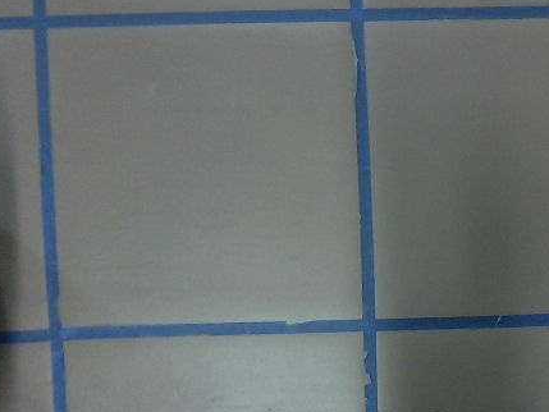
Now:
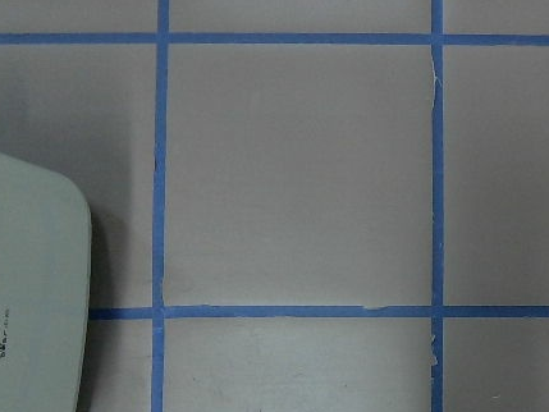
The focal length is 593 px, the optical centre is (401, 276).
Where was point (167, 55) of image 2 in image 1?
[46, 43]
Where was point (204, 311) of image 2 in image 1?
[107, 332]
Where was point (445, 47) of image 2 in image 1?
[367, 24]
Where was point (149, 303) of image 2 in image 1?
[45, 325]
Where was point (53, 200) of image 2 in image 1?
out of view
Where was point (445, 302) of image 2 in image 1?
[378, 315]
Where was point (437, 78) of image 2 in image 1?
[358, 60]
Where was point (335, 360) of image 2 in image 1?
[257, 381]
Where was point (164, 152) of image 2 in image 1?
[51, 154]
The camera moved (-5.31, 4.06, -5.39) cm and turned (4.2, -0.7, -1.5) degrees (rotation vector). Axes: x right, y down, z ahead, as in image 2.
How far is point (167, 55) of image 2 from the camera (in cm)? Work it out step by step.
Same point in image 1: (46, 43)
Lens distortion: small
Corrected for the turn = (46, 43) rotated by (-4.2, 0.7, 1.5) degrees = (70, 85)
Shift in x = 70 - 167 = -97 px
Pixels from centre = 70 - 401 = -331 px
Depth = (focal length · move right - pixels from centre · move ahead) / shift = (593 · (-5.31) - (-331) · (-5.39)) / (-97) = (-3148.83 - 1784.09) / (-97) = -4932.92 / (-97) = 50.9 cm
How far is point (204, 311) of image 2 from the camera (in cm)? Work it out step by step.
Same point in image 1: (107, 332)
Lens distortion: small
Corrected for the turn = (107, 332) rotated by (-4.2, 0.7, 1.5) degrees = (111, 368)
Shift in x = 111 - 204 = -93 px
Pixels from centre = 111 - 401 = -290 px
Depth = (focal length · move right - pixels from centre · move ahead) / shift = (593 · (-5.31) - (-290) · (-5.39)) / (-93) = (-3148.83 - 1563.1) / (-93) = -4711.93 / (-93) = 50.7 cm
